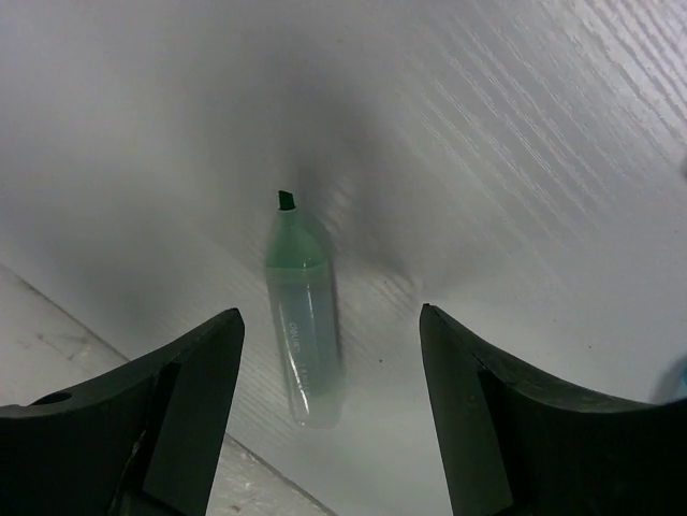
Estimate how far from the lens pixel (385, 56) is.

About 12.4 centimetres

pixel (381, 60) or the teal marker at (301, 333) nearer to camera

Pixel (381, 60)

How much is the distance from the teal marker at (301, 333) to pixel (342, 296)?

About 2.6 centimetres

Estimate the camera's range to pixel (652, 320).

About 14.7 centimetres

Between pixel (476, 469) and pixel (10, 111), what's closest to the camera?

Pixel (476, 469)

